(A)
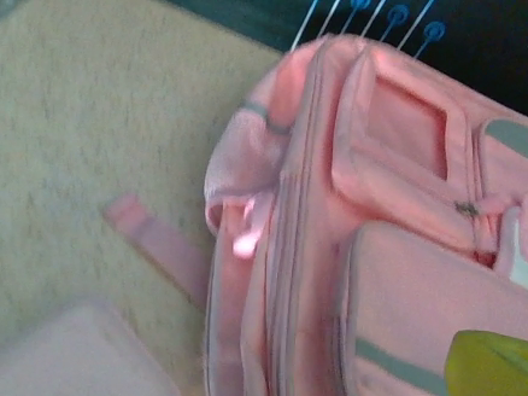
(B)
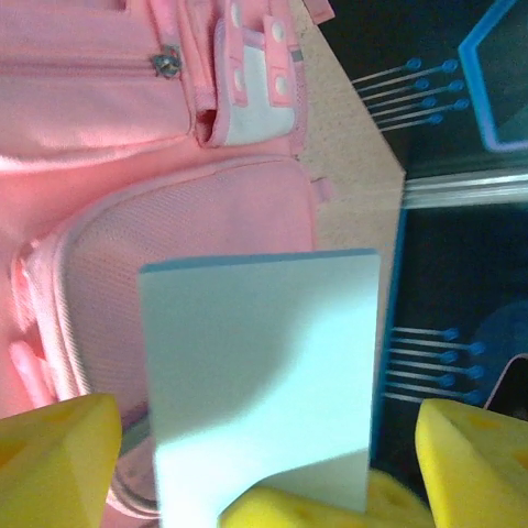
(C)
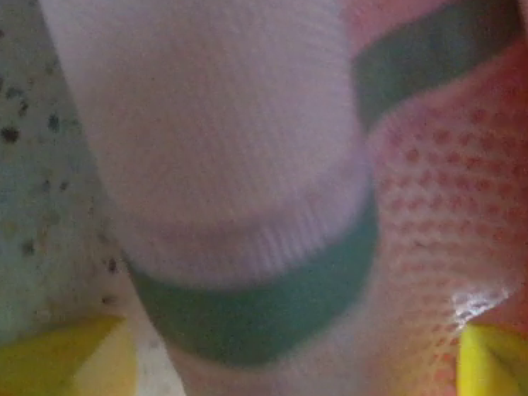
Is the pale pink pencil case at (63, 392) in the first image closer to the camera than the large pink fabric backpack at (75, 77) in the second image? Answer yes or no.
No.

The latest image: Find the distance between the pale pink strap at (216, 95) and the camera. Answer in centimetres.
Around 6.6 cm.

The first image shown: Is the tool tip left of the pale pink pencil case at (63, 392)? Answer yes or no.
No.

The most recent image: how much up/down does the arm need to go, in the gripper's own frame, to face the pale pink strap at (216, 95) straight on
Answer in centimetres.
4.9 cm up.

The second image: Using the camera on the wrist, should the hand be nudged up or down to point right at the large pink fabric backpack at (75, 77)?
Up.

